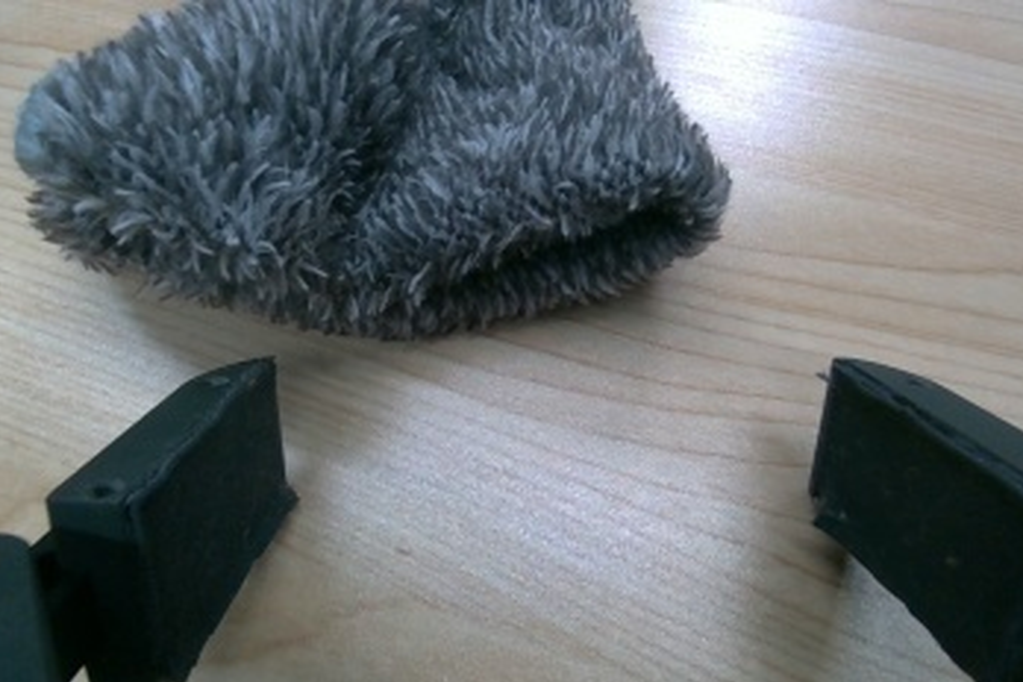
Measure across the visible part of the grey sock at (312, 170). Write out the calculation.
Real span ≈ 9.5 cm
Edge pixels: (24, 170), (727, 170)
Span in pixels = 727 - 24 = 703 px
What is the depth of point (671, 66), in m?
0.15
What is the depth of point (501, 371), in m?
0.11
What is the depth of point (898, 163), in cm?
13.2
